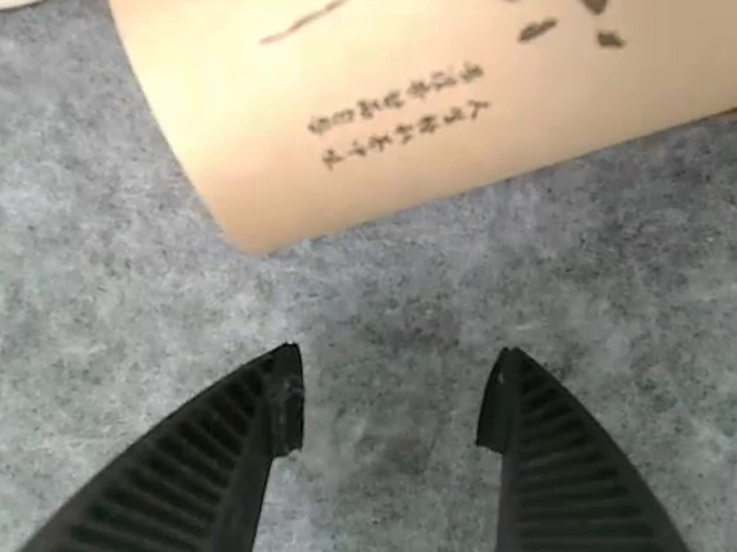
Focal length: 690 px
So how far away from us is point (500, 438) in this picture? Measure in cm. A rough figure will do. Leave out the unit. 11
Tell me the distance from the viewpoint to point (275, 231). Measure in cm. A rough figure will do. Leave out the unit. 10
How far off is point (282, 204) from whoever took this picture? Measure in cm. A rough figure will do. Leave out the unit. 10
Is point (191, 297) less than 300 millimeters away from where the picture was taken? yes
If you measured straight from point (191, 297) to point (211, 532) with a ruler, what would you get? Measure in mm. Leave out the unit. 64
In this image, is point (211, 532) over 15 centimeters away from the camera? no
